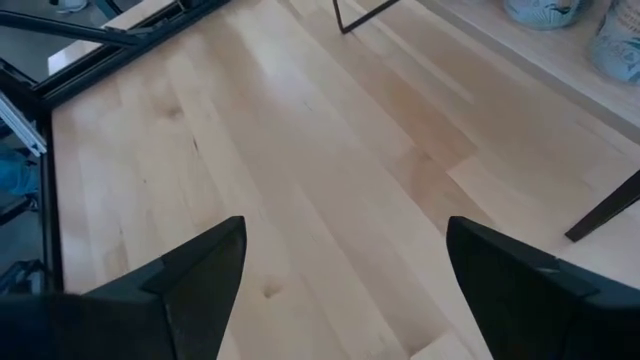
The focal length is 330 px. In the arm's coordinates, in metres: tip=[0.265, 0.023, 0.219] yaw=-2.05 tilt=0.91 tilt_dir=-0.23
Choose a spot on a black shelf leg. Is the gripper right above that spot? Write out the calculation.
Black shelf leg: pixel (625, 195)
Where the gripper would land: (407, 317)
Offset right in the picture ≈ 0.155 m
Offset up in the picture ≈ 0.060 m
Picture right, in the arm's axes = (cos(yaw), sin(yaw)) = (cos(-2.05), sin(-2.05)) = (-0.461, -0.887)
Picture up, in the arm's axes = (-sin(yaw), cos(yaw)) = (0.887, -0.461)
Move = offset right × picture right + offset up × picture up = 0.155 × (-0.461, -0.887) + 0.060 × (0.887, -0.461) = (-0.018, -0.165) m
Goal = tip + move = (0.265, 0.023) + (-0.018, -0.165) = (0.247, -0.142) m
Length of the move = √((-0.018)² + (-0.165)²) = 0.166 m
Lined up (within 0.02 m)? 0.166 ≥ 0.02, so no
